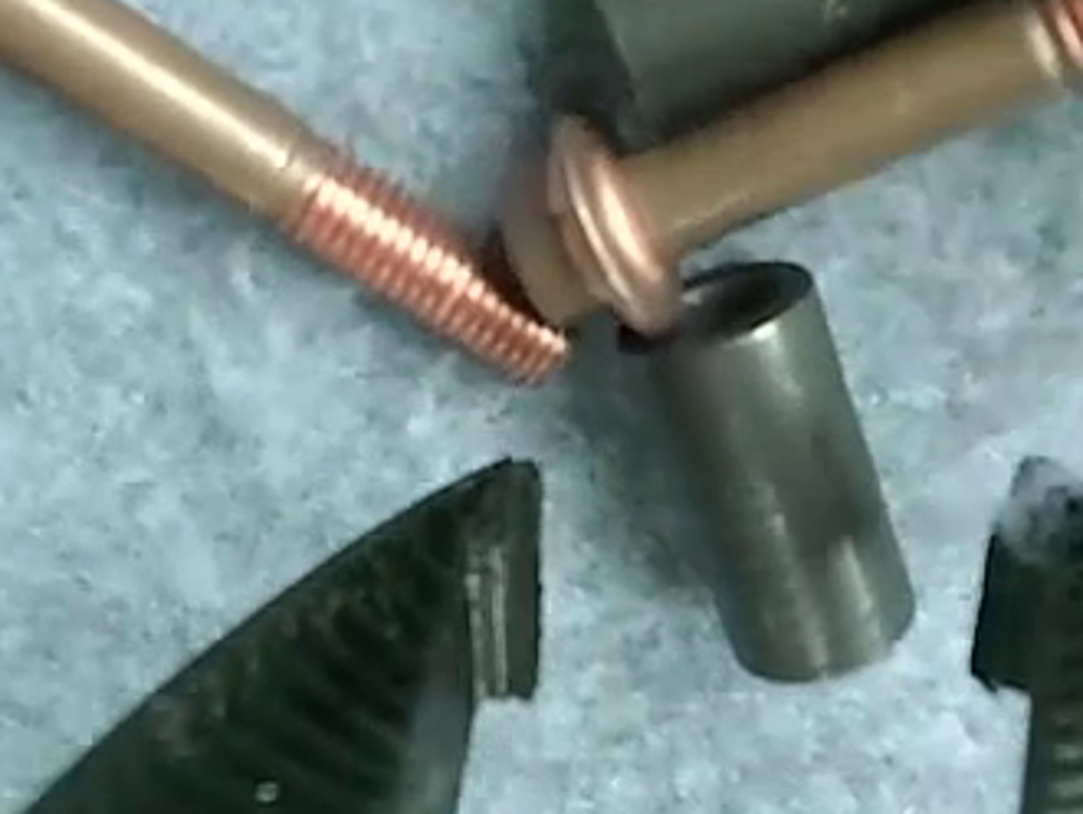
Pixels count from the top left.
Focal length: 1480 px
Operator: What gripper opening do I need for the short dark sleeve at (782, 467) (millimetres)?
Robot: 15 mm
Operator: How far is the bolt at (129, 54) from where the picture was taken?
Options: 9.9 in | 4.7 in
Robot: 4.7 in
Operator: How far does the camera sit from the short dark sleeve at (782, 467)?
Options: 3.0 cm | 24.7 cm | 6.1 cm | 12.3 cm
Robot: 12.3 cm
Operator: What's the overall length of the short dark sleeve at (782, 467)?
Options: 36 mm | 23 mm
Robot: 36 mm
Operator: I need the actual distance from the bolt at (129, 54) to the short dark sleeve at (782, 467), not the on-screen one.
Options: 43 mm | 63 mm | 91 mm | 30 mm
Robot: 63 mm
